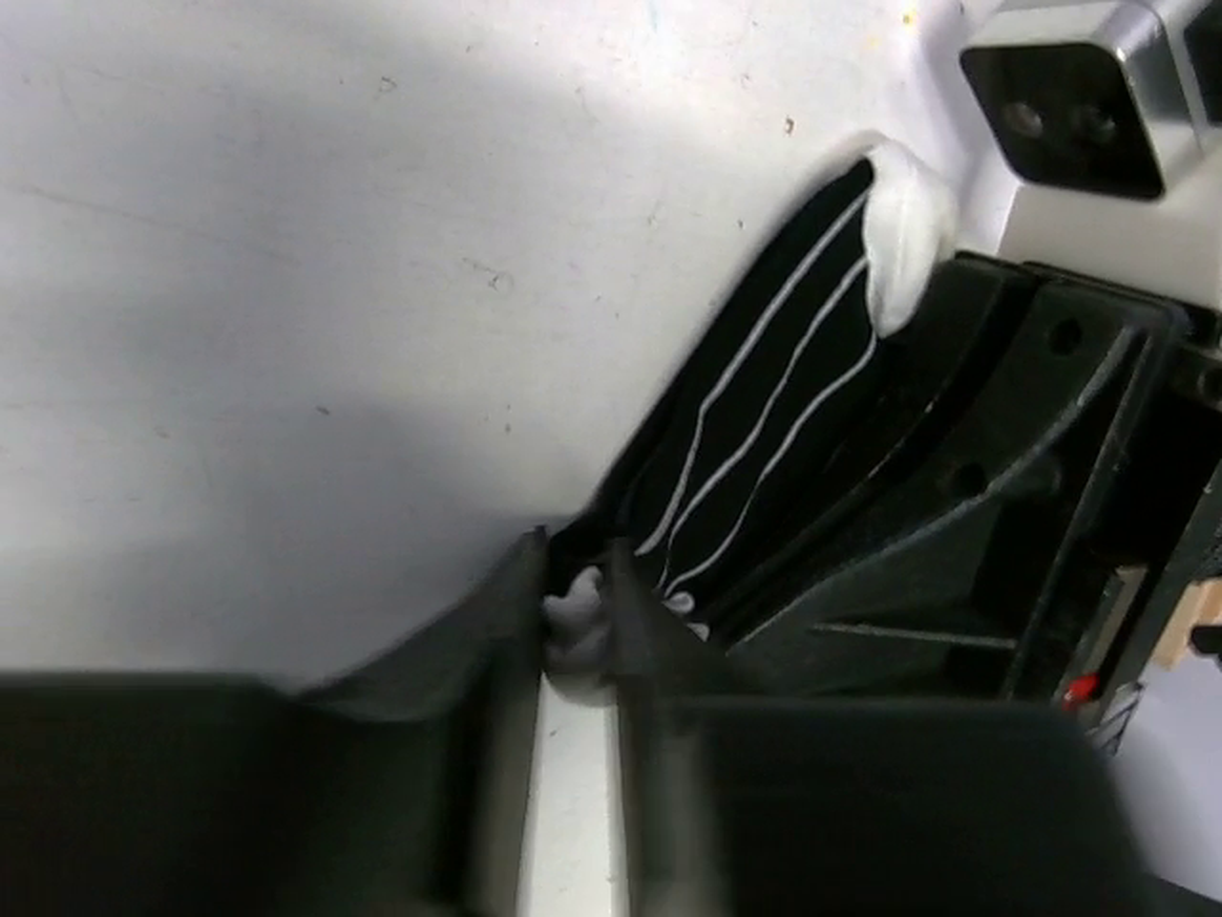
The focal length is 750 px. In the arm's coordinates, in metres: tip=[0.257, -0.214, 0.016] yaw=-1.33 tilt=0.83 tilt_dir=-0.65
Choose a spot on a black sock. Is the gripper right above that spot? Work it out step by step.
Black sock: at (764, 428)
Spot straight below the gripper: (555, 537)
Gap right in the picture ≈ 0.052 m
Gap up in the picture ≈ 0.015 m
Picture right, in the arm's axes = (cos(yaw), sin(yaw)) = (cos(-1.33), sin(-1.33)) = (0.238, -0.971)
Picture up, in the arm's axes = (-sin(yaw), cos(yaw)) = (0.971, 0.238)
Move = gap right * picture right + gap up * picture up = 0.052 * (0.238, -0.971) + 0.015 * (0.971, 0.238) = (0.027, -0.047) m
Target = tip + move = (0.257, -0.214) + (0.027, -0.047) = (0.284, -0.261) m
Length of the move = sqrt(0.027^2 + (-0.047)^2) = 0.054 m
Lined up (within 0.02 m)? 0.054 >= 0.02, so no
